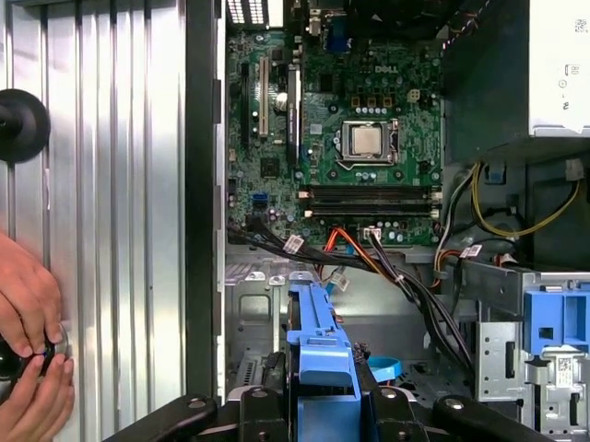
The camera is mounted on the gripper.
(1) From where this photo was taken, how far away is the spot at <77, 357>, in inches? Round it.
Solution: 17 in.
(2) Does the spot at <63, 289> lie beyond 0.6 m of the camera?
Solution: Nope.
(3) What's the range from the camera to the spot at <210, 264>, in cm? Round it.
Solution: 26 cm.
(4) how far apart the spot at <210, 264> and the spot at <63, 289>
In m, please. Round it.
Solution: 0.28 m.
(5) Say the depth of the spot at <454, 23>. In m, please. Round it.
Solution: 0.37 m.
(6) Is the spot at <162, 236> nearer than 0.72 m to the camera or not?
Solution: Yep.
